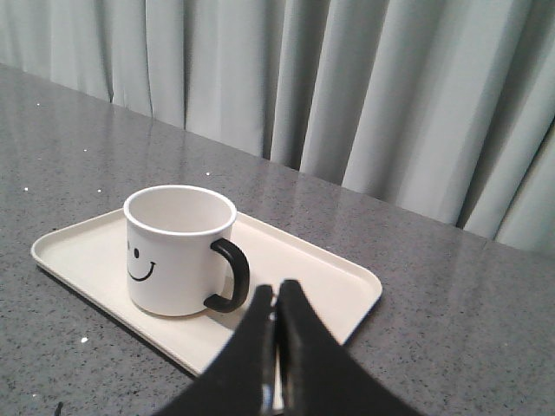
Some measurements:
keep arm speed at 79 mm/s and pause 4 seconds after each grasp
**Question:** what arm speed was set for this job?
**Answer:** 79 mm/s

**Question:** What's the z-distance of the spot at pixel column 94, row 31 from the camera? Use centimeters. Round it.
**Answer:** 92 cm.

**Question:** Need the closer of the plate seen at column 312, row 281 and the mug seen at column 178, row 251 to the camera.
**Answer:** The mug.

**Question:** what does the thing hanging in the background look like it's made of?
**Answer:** it looks like pale fabric hanging in folds.

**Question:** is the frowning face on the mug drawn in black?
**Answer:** the face is black, but it's smiling rather than frowning.

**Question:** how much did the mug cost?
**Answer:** can't tell from a photo

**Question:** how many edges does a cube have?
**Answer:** 12 edges

